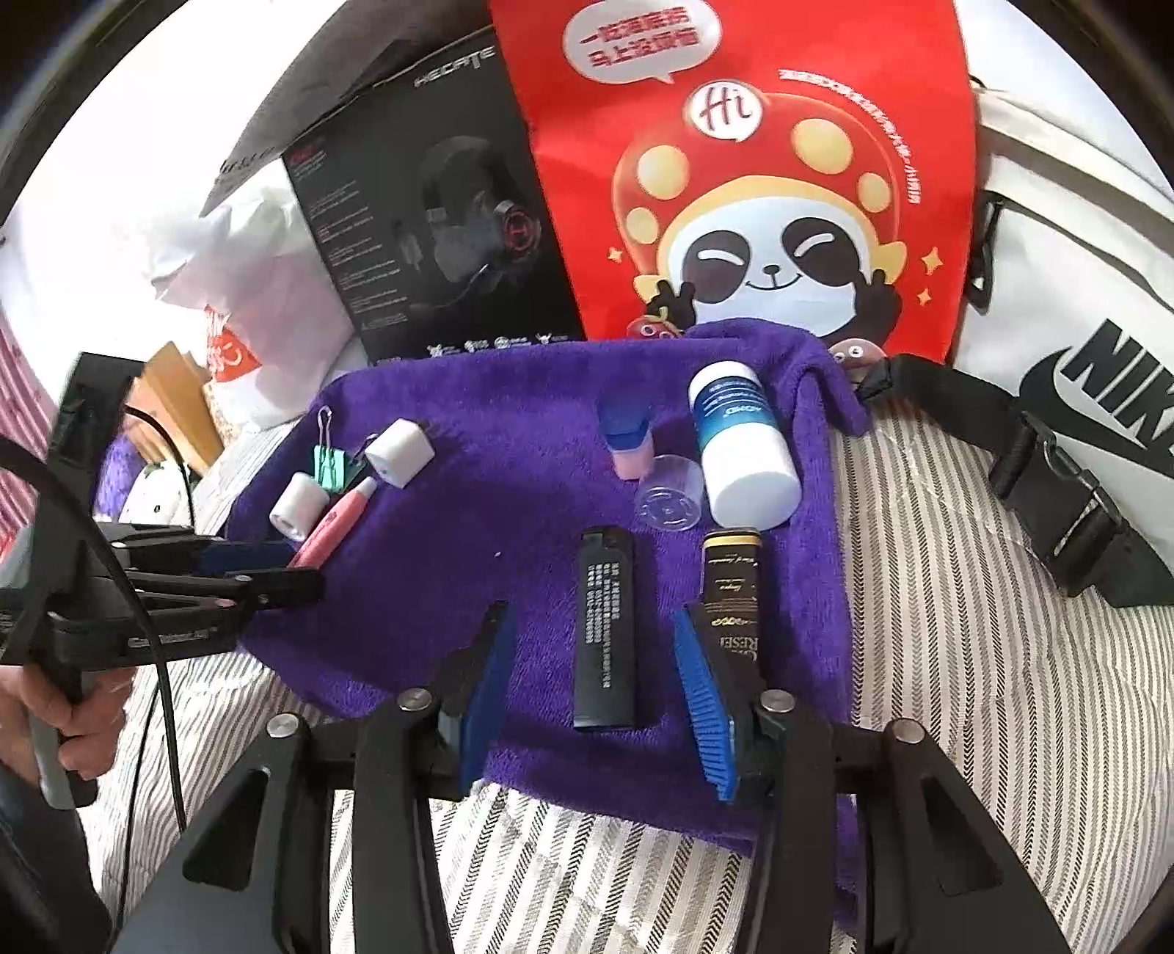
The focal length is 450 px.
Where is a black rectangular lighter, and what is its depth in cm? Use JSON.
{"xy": [604, 624], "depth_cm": 15.1}
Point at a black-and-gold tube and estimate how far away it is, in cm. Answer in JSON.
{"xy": [729, 587], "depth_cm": 14.9}
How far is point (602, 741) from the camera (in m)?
0.132
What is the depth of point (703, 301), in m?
0.218
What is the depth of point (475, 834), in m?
0.119
